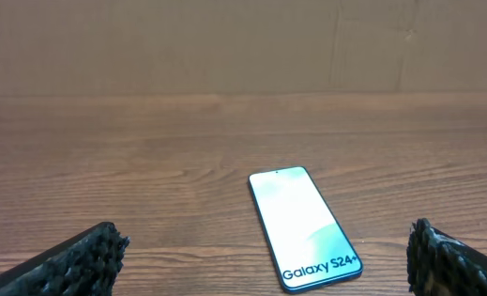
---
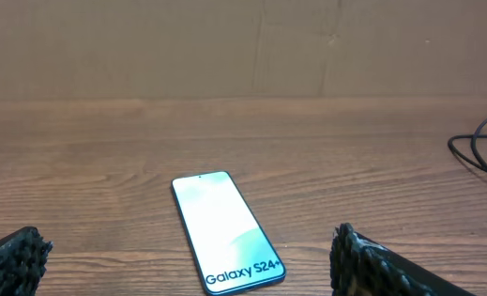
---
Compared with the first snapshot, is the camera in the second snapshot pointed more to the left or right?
right
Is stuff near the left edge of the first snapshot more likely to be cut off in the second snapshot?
yes
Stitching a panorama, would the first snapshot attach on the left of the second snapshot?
yes
